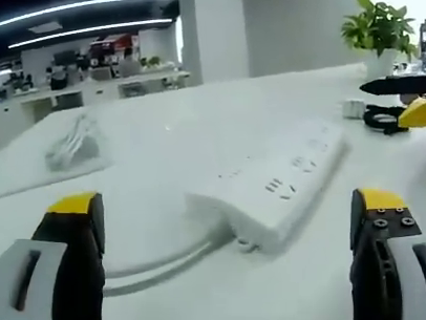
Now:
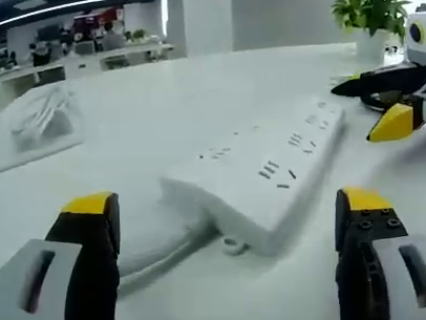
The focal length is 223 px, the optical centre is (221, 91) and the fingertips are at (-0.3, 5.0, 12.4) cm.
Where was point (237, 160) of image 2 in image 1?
[249, 177]
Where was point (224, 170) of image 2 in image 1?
[238, 185]
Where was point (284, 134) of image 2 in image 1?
[291, 155]
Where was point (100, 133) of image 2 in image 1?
[126, 157]
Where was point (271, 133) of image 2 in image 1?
[279, 154]
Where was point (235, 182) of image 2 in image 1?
[247, 194]
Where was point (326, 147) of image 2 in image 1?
[326, 166]
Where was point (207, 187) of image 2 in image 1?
[224, 198]
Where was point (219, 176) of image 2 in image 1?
[234, 190]
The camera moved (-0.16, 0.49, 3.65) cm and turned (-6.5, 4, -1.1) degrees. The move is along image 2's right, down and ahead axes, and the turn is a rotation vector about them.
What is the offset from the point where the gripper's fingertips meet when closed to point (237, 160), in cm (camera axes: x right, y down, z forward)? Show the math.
In image 1: (249, 177)
Lens distortion: too large to triangulate
Depth ≈ 16.1 cm
Right of the camera = (x - centre x) × depth / focal length = (237 - 221) × 16.1 / 223 = 1.2 cm
Down from the camera = (y - centre y) × depth / focal length = (160 - 91) × 16.1 / 223 = 5.0 cm
Offset = (right, down, depth) - fingertips = (1.2, 5.0, 16.1) - (-0.3, 5.0, 12.4) = (1.5, 0.0, 3.7) cm
If I closed now, would that point be between the fingertips? no
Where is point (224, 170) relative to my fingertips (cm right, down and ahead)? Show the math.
In image 1: (238, 185)
Lens distortion: too large to triangulate
Depth ≈ 14.9 cm
Right of the camera ≈ 0.1 cm
Down from the camera ≈ 5.5 cm
Offset = (right, down, depth) - fingertips = (0.1, 5.5, 14.9) - (-0.3, 5.0, 12.4) = (0.4, 0.5, 2.5) cm
If I closed now, would that point be between the fingertips? no
